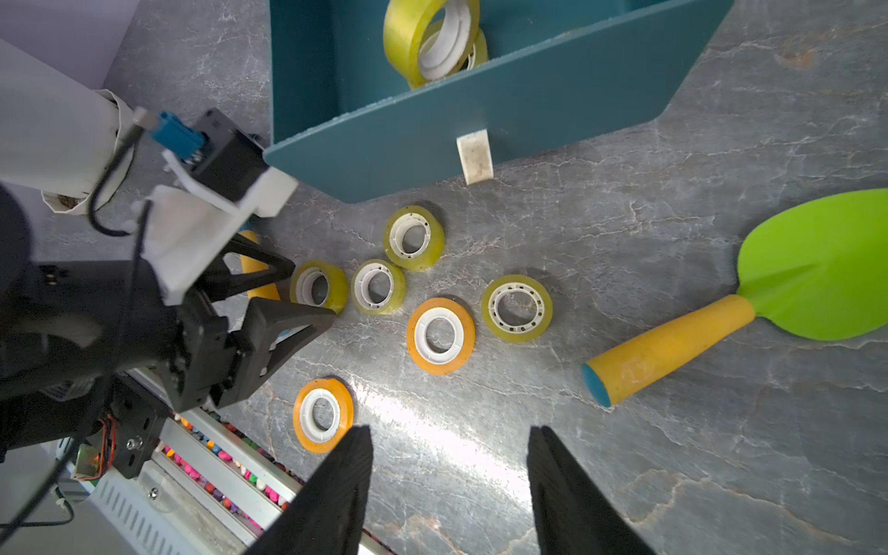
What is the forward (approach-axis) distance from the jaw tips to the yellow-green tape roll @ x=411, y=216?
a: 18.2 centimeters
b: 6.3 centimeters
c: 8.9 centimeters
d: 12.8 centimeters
a
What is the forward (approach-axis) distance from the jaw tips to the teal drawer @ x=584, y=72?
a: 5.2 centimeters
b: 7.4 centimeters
b
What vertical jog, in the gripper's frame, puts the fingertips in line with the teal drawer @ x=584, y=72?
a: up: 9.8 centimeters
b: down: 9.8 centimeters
a
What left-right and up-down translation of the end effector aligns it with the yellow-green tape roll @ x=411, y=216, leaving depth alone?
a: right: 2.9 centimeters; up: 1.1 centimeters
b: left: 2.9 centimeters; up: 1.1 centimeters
b
